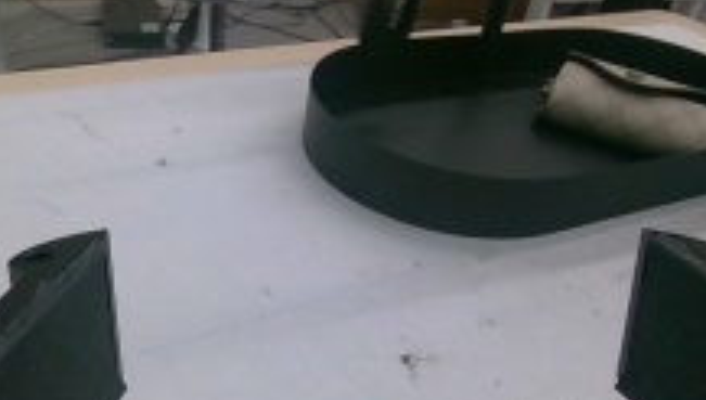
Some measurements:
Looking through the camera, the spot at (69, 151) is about 32.3 centimetres away.
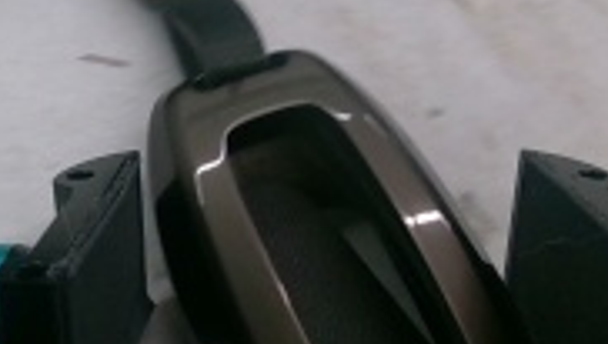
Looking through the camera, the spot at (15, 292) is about 6.6 centimetres away.
